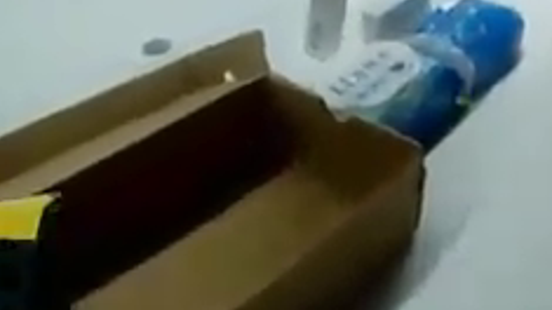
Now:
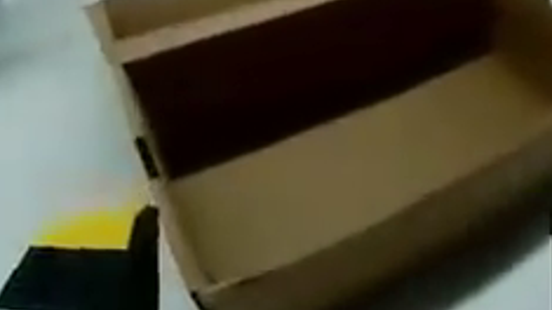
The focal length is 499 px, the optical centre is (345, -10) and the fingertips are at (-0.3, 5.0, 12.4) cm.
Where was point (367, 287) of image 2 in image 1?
out of view
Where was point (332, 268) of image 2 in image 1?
out of view
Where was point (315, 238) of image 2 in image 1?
out of view
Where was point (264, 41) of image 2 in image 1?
[84, 185]
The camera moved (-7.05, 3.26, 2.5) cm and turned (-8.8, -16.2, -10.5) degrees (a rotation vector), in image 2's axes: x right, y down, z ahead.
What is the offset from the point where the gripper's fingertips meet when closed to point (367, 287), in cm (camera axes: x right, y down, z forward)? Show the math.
Match in image 1: out of view, so can't triangulate
Estimated depth ≈ 21.9 cm
Right of the camera ≈ 1.1 cm
Down from the camera ≈ 15.0 cm
From the fingertips = (right, down, depth) − fingertips = (1.1, 15.0, 21.9) − (-0.3, 5.0, 12.4) = (1.4, 10.0, 9.5) cm
Is that point where the fingertips would close? no
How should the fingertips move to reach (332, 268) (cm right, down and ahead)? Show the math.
Match in image 1: out of view, so can't triangulate
Estimated depth ≈ 18.7 cm
Right of the camera ≈ -0.6 cm
Down from the camera ≈ 11.8 cm
From the fingertips = (right, down, depth) − fingertips = (-0.6, 11.8, 18.7) − (-0.3, 5.0, 12.4) = (-0.3, 6.8, 6.3) cm
Is that point where the fingertips would close? no
